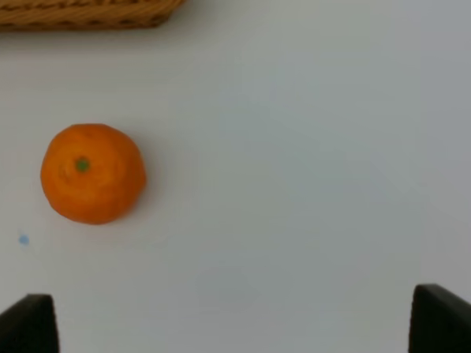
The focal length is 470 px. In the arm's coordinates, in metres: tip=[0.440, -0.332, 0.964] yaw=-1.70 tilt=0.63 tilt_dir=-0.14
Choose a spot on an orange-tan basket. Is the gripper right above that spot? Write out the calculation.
Orange-tan basket: pixel (69, 13)
Where the gripper would land: (219, 311)
Error right in the picture ≈ -0.110 m
Error up in the picture ≈ 0.214 m
Picture right, in the arm's axes = (cos(yaw), sin(yaw)) = (cos(-1.70), sin(-1.70)) = (-0.129, -0.992)
Picture up, in the arm's axes = (-sin(yaw), cos(yaw)) = (0.992, -0.129)
Move = error right × picture right + error up × picture up = -0.110 × (-0.129, -0.992) + 0.214 × (0.992, -0.129) = (0.226, 0.082) m
Goal = tip + move = (0.440, -0.332) + (0.226, 0.082) = (0.666, -0.250) m
Length of the move = √(0.226² + 0.082²) = 0.240 m
Lined up (within 0.02 m)? 0.240 ≥ 0.02, so no
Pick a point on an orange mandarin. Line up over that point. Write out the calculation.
Orange mandarin: pixel (92, 174)
Where the gripper would land: (219, 311)
Error right in the picture ≈ -0.090 m
Error up in the picture ≈ 0.094 m
Picture right, in the arm's axes = (cos(yaw), sin(yaw)) = (cos(-1.70), sin(-1.70)) = (-0.129, -0.992)
Picture up, in the arm's axes = (-sin(yaw), cos(yaw)) = (0.992, -0.129)
Move = error right × picture right + error up × picture up = -0.090 × (-0.129, -0.992) + 0.094 × (0.992, -0.129) = (0.105, 0.077) m
Goal = tip + move = (0.440, -0.332) + (0.105, 0.077) = (0.545, -0.255) m
Length of the move = √(0.105² + 0.077²) = 0.130 m
Lined up to begin with (within 0.02 m)? 0.130 ≥ 0.02, so no
